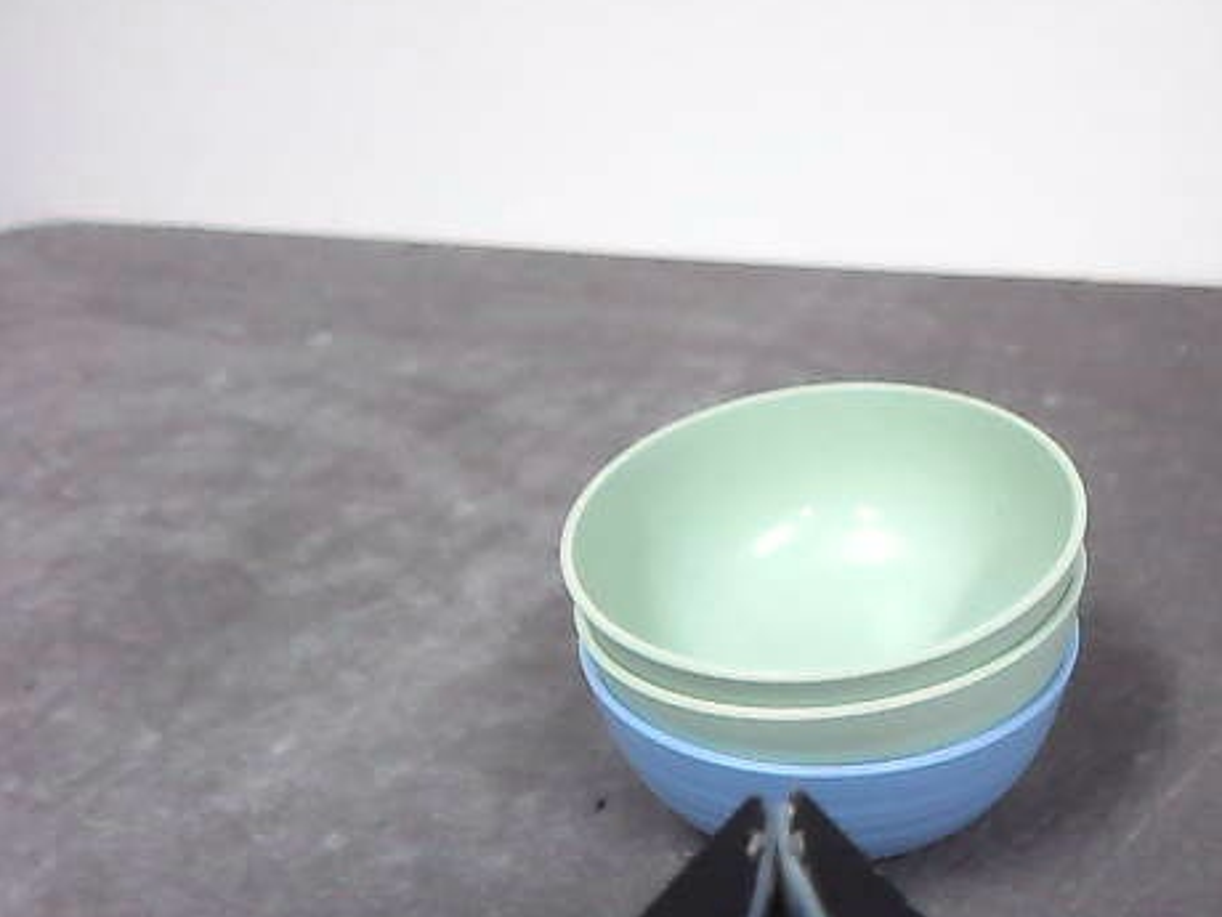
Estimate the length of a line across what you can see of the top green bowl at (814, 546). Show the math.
Actual span ≈ 12.9 cm
Opposite edges: (564, 570), (1085, 518)
Span in pixels = sqrt((1085 - 564)^2 + (570 - 518)^2) = 524 px
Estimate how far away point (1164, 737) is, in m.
0.363
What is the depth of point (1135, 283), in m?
0.716
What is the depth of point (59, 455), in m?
0.574
